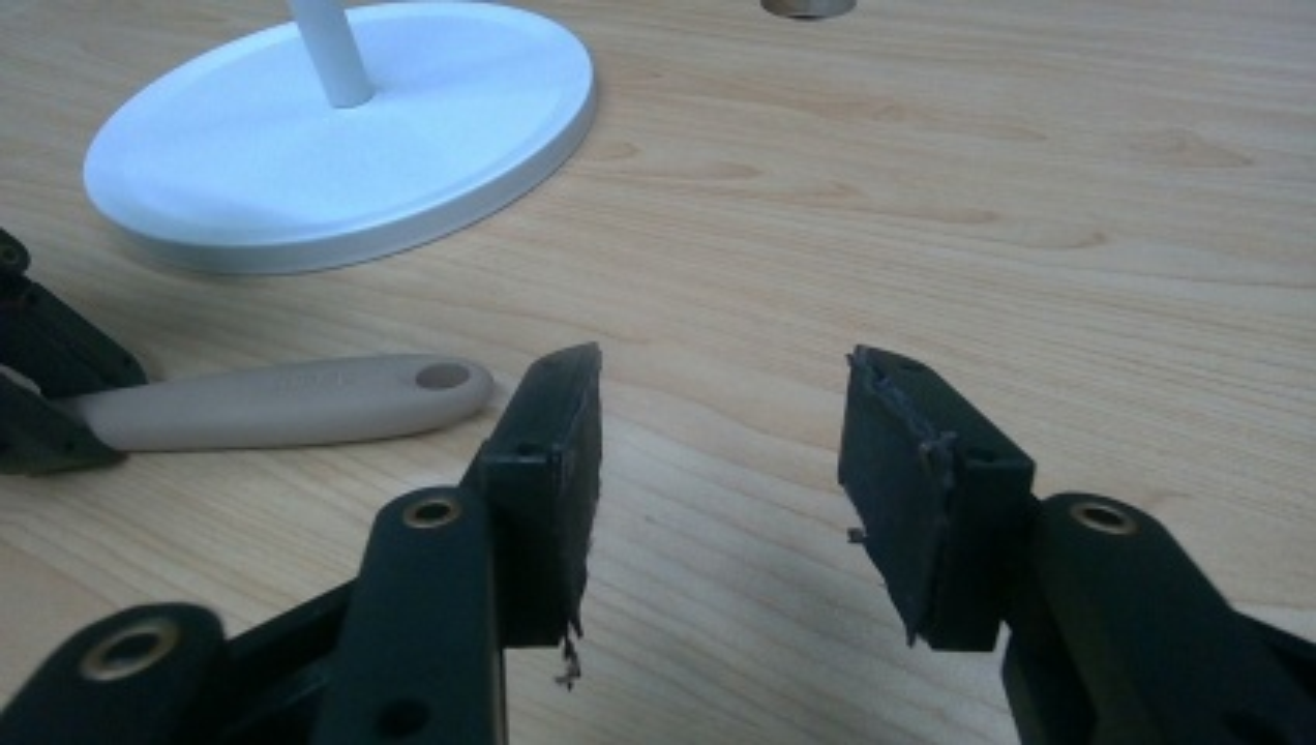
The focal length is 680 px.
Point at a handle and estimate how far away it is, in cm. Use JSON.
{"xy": [395, 395], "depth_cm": 17.7}
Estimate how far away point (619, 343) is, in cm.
20.2
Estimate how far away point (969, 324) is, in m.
0.20
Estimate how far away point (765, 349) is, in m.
0.20
